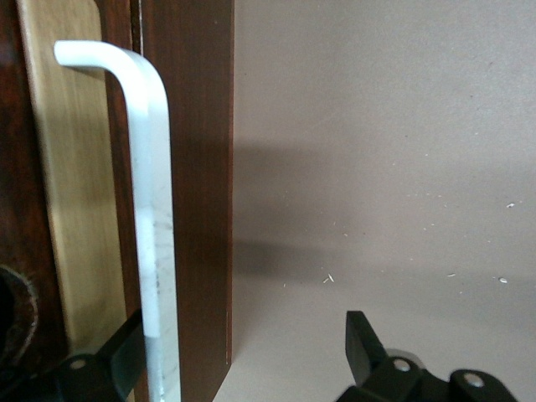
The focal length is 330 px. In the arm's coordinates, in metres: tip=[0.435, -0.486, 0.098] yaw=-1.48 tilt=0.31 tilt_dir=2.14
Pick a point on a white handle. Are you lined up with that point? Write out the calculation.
White handle: at (140, 81)
Where the gripper would land: (294, 249)
Offset right in the picture: about -0.013 m
Offset up in the picture: about 0.112 m
Picture right, in the arm's axes = (cos(yaw), sin(yaw)) = (cos(-1.48), sin(-1.48)) = (0.091, -0.996)
Picture up, in the arm's axes = (-sin(yaw), cos(yaw)) = (0.996, 0.091)
Move = offset right * picture right + offset up * picture up = -0.013 * (0.091, -0.996) + 0.112 * (0.996, 0.091) = (0.110, 0.023) m
New position = tip + move = (0.435, -0.486) + (0.110, 0.023) = (0.545, -0.463) m
Length of the move = sqrt(0.110^2 + 0.023^2) = 0.112 m
Lined up (within 0.02 m)? 0.112 >= 0.02, so no
